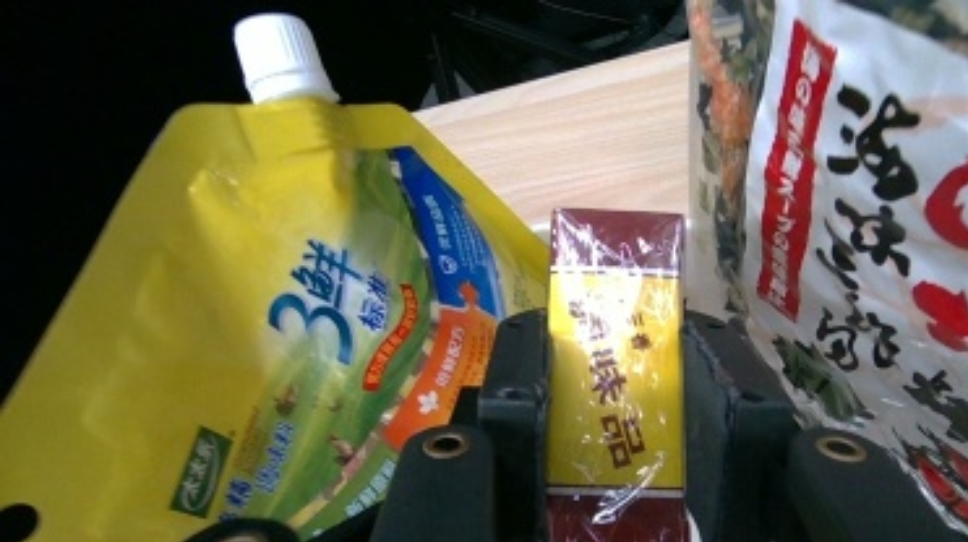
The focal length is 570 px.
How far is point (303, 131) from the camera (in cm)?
15.3
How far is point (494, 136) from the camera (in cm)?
42.0
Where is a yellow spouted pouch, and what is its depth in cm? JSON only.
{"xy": [311, 267], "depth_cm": 15.1}
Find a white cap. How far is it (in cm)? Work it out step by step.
Pixel: (275, 42)
Opposite edges: (245, 70), (315, 53)
Apparent size = sqrt((315 - 245)^2 + (70 - 53)^2) = 72 px
Actual size ≈ 1.9 cm
Distance = focal length * actual size / apparent size = 570 * 1.9 / 72 = 15.0 cm
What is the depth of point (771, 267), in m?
0.143
